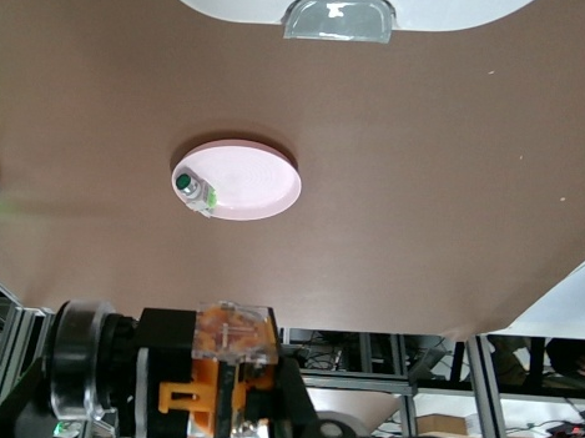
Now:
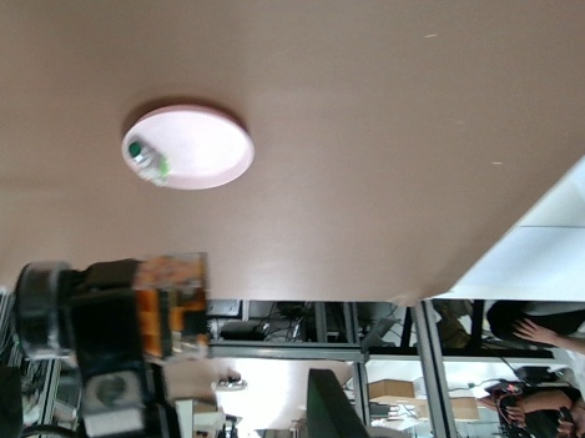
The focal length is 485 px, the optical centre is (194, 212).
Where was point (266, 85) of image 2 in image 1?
[317, 121]
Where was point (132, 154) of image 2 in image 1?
[181, 185]
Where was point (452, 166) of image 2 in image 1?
[511, 201]
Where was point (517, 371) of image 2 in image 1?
[582, 413]
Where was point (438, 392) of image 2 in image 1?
[494, 430]
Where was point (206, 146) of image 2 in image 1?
[254, 179]
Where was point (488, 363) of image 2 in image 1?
[550, 403]
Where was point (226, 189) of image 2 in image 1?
[273, 220]
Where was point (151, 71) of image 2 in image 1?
[202, 107]
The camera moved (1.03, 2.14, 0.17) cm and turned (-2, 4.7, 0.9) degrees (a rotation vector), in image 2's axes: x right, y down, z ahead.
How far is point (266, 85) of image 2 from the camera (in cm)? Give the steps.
Same point in image 1: (317, 121)
Lens distortion: small
With the camera's turn undone = (317, 121) rotated by (2, -4.7, -0.9) degrees = (275, 103)
Parallax in y = 103 - 85 = 18 px
Pixels from centre = 103 - 212 = -109 px
Depth = (focal length * move down - pixels from centre * move ahead) / parallax = (485 * 2.14 - (-109) * 0.17) / 18 = (1037.9 - (-18.53)) / 18 = 1056.43 / 18 = 58.7 cm
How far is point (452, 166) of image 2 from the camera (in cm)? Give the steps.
Same point in image 1: (511, 201)
Lens distortion: small
With the camera's turn undone = (511, 201) rotated by (2, -4.7, -0.9) degrees = (457, 181)
Parallax in y = 181 - 166 = 15 px
Pixels from centre = 181 - 212 = -31 px
Depth = (focal length * move down - pixels from centre * move ahead) / parallax = (485 * 2.14 - (-31) * 0.17) / 15 = (1037.9 - (-5.27)) / 15 = 1043.17 / 15 = 69.5 cm
